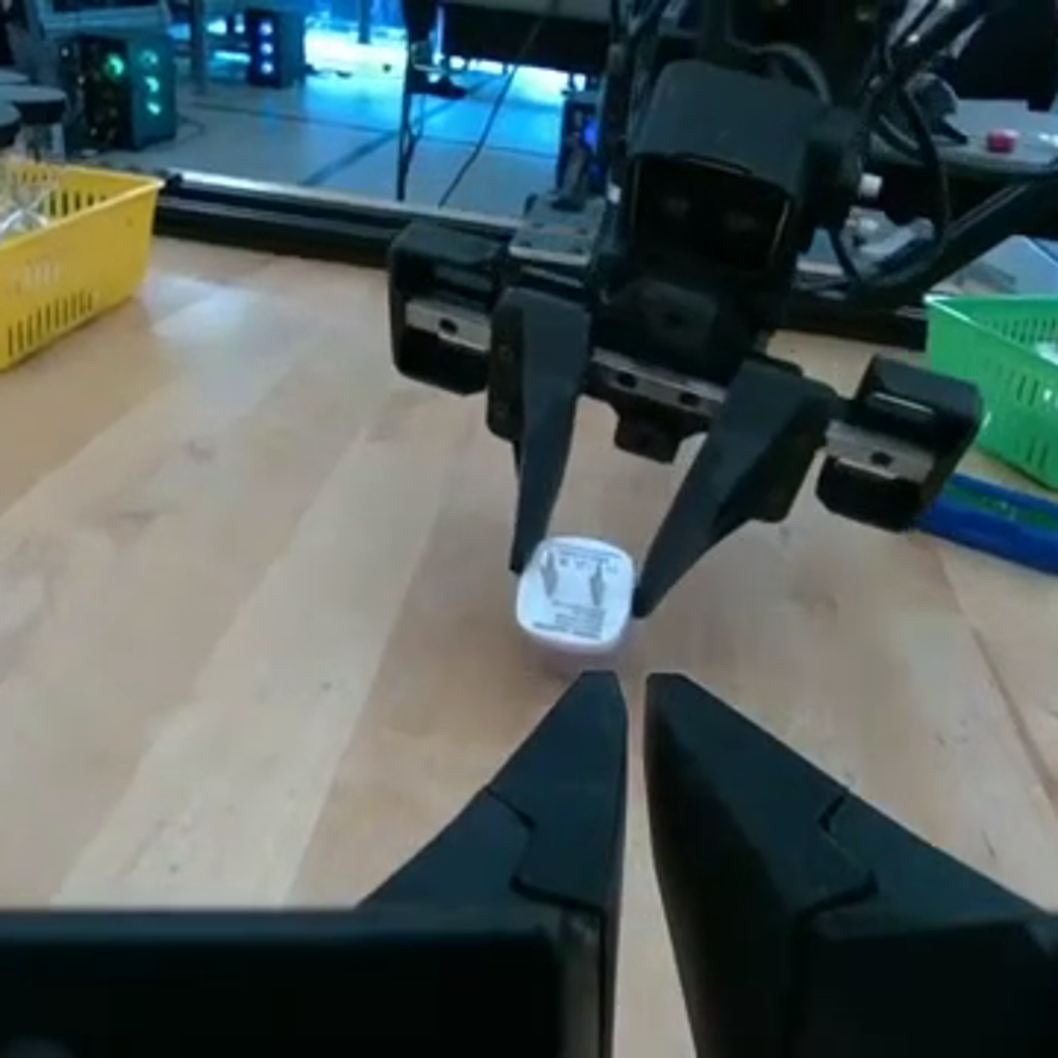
The real-world width of the adapter at [574, 586] is close to 3.0 centimeters.
